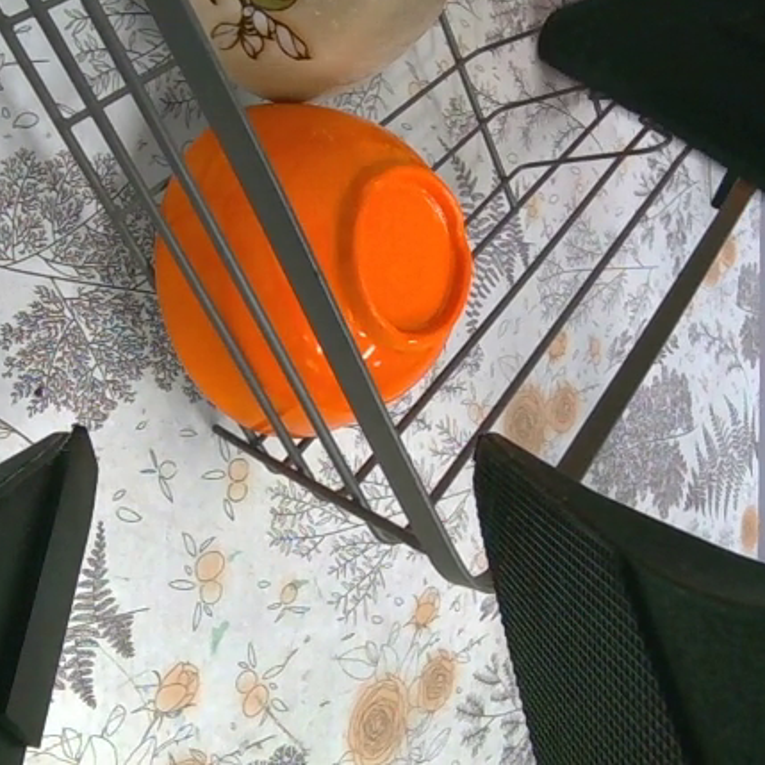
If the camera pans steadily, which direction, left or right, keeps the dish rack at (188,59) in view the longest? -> left
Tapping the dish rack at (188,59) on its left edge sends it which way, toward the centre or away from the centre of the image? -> toward the centre
